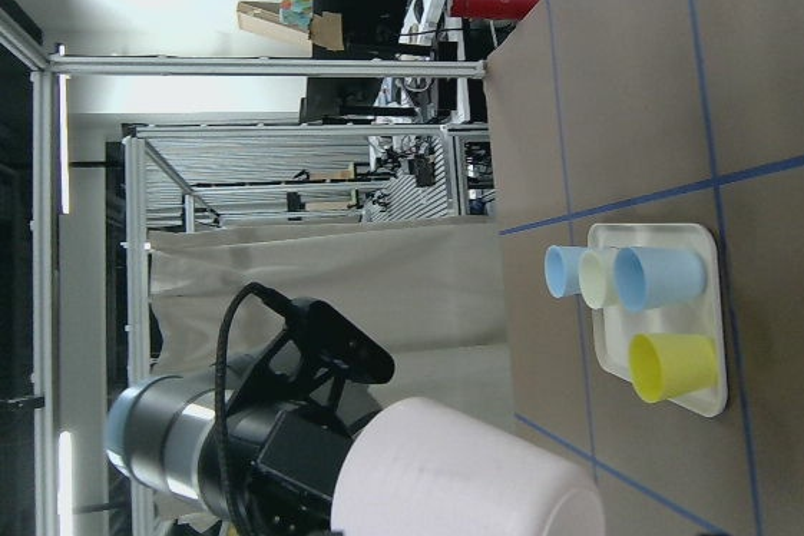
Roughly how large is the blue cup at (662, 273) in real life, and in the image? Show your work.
Physical span ≈ 10.0 cm
Opposite edges: (617, 282), (704, 265)
Span in the image = sqrt((704 - 617)^2 + (282 - 265)^2) = 89 px
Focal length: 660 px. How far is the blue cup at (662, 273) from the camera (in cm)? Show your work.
Distance = focal length * physical span / span in the image = 660 * 10.0 / 89 = 74.2 cm
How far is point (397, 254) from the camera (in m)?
2.006
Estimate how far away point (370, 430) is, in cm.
31.4
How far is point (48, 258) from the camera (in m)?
1.243
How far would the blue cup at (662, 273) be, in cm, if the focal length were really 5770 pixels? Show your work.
Distance = focal length * physical span / span in the image = 5770 * 10.0 / 89 = 648.3 cm
